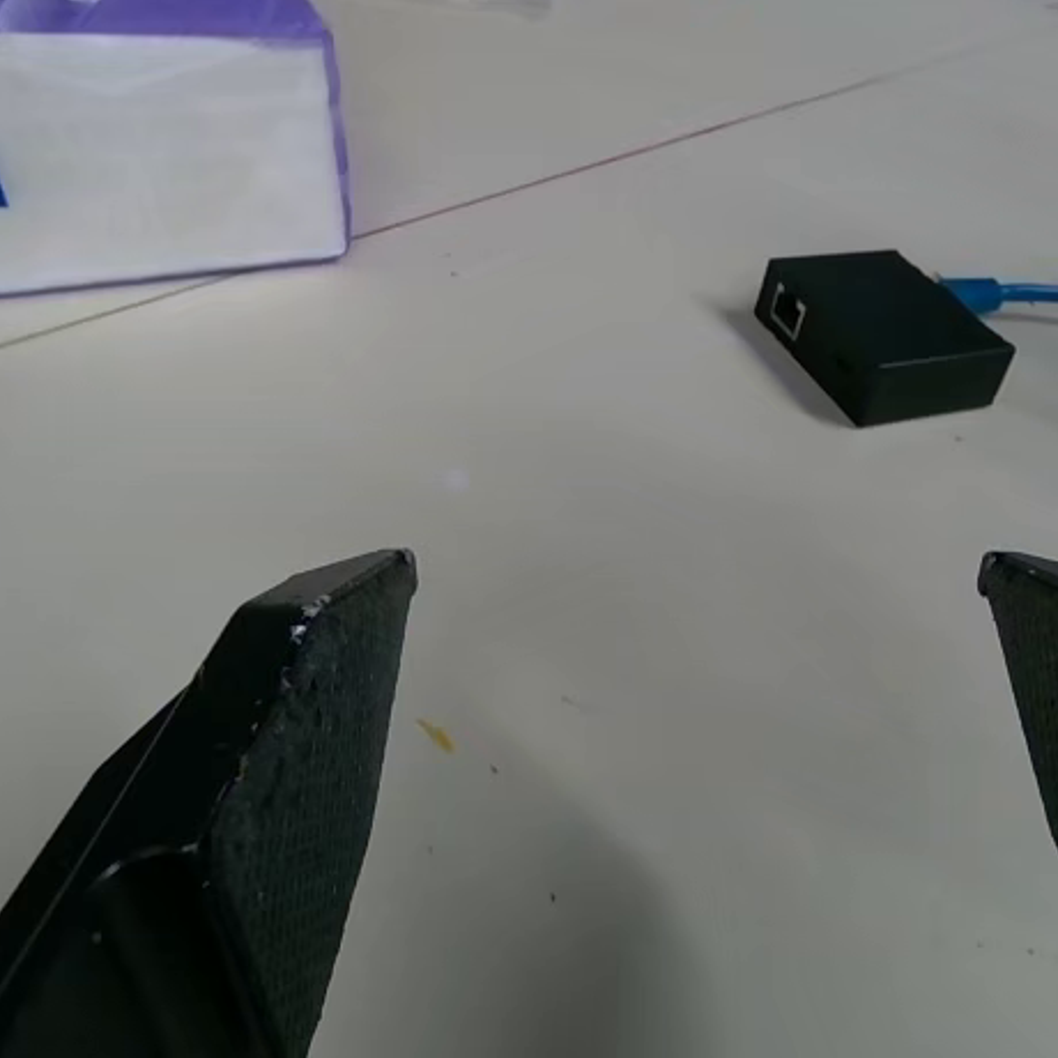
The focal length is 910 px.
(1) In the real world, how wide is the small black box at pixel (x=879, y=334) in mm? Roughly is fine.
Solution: 63 mm
